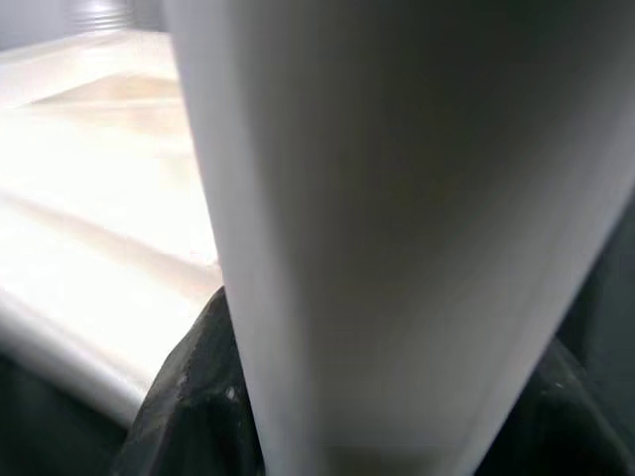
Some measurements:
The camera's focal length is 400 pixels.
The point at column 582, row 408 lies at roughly 6 cm from the camera.
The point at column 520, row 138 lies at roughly 5 cm from the camera.
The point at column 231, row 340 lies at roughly 6 cm from the camera.
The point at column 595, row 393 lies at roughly 6 cm from the camera.
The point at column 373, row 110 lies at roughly 4 cm from the camera.
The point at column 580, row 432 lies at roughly 6 cm from the camera.
